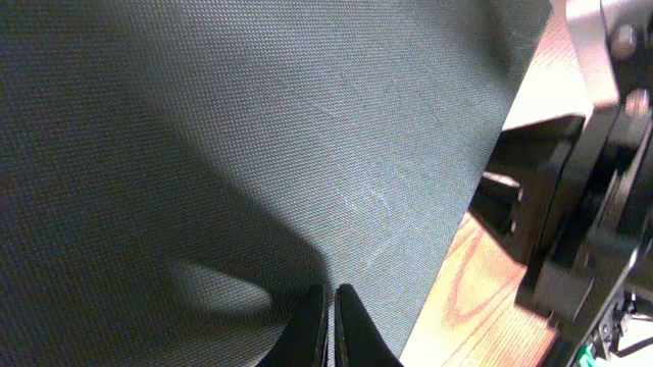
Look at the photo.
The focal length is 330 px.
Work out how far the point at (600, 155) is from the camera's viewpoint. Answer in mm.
121
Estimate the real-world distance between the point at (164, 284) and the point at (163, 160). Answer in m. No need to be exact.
0.03
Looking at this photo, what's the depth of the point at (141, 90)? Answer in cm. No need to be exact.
8
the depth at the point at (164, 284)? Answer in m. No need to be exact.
0.09
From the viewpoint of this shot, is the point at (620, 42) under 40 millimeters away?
No
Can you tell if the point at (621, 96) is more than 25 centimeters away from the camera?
No
